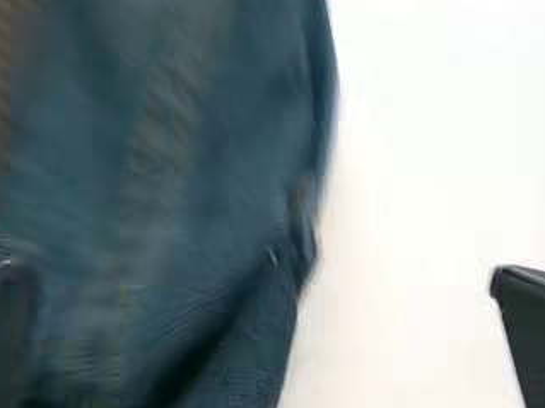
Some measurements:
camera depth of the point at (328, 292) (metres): 0.178
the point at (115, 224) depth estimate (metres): 0.137
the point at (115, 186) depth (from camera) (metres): 0.142
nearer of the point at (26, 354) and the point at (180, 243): point at (26, 354)
